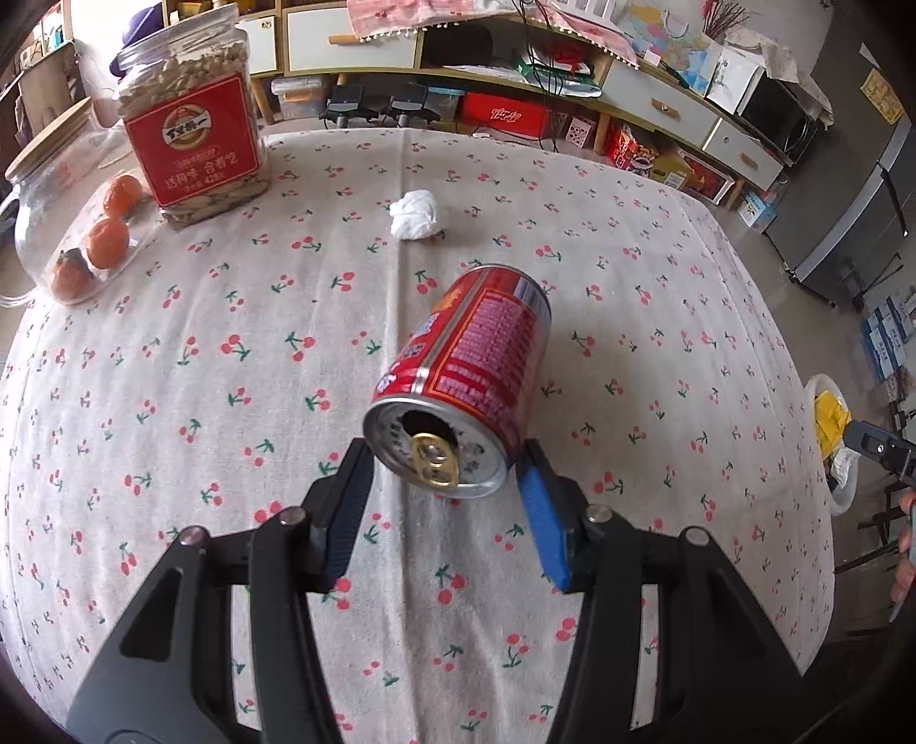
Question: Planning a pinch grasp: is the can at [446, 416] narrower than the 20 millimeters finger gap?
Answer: no

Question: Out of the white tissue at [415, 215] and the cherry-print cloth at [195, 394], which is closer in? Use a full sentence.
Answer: Of the white tissue at [415, 215] and the cherry-print cloth at [195, 394], nearest the camera position is the cherry-print cloth.

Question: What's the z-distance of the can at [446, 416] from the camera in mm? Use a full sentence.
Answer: The can at [446, 416] sits 91 millimeters from the camera.

